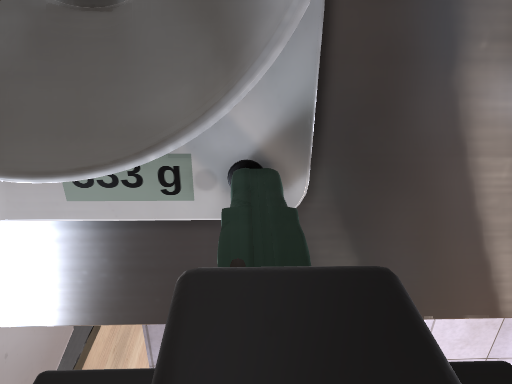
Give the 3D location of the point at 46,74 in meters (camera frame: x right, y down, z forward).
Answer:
(-0.069, -0.039, 0.118)

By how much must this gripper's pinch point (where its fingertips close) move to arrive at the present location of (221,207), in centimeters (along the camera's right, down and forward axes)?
(-1.7, 1.1, 0.6)

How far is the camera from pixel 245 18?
0.325ft

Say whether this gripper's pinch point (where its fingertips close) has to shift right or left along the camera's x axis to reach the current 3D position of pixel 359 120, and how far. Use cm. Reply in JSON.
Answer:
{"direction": "right", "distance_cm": 5.1}

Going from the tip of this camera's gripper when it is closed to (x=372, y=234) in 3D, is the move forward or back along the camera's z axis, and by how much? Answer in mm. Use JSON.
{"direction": "forward", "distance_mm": 39}

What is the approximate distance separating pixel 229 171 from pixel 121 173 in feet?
0.162

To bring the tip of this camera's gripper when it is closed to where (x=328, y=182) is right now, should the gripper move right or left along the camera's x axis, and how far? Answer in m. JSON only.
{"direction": "right", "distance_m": 0.039}

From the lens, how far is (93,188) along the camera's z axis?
16.8 centimetres

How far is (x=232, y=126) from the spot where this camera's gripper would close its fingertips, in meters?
0.029

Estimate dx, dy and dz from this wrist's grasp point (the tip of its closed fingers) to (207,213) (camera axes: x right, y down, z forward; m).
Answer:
(-0.024, 0.014, 0.008)

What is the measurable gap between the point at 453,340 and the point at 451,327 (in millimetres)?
84

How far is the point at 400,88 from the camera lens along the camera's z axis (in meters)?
0.170

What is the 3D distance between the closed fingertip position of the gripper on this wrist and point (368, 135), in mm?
63

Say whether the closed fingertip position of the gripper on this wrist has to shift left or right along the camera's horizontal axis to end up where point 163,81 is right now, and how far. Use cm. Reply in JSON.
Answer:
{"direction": "left", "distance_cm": 2.9}

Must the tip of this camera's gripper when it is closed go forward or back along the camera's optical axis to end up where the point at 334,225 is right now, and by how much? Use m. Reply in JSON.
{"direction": "forward", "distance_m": 0.035}

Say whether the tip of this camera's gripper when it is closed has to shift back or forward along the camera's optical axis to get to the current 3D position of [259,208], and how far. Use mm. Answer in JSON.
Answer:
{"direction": "back", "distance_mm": 38}

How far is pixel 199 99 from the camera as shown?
0.096 metres

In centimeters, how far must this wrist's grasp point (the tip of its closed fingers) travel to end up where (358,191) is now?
6.1

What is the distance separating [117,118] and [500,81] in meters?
0.172

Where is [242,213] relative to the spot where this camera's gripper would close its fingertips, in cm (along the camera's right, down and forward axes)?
(-0.5, 1.1, -4.3)
